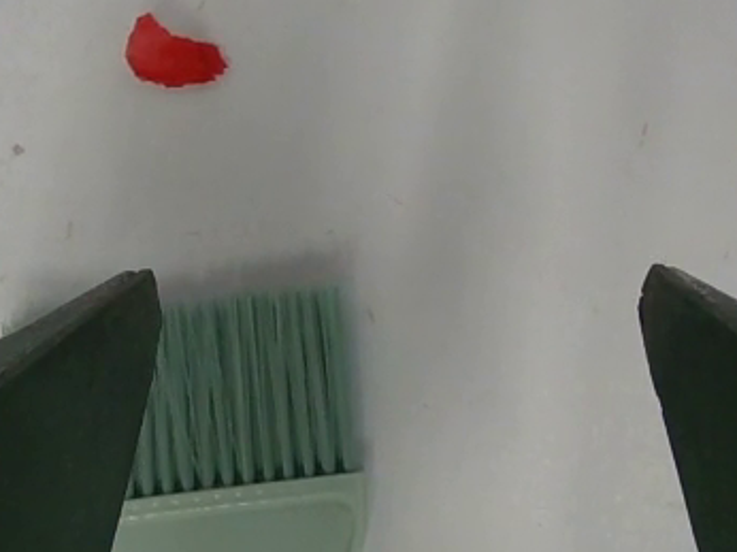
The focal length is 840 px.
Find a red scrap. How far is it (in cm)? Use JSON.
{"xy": [173, 60], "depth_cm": 29.9}
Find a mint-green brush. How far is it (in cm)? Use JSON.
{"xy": [239, 533], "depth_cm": 27.6}
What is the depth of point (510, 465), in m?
0.28
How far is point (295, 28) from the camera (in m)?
0.31
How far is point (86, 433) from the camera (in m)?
0.12
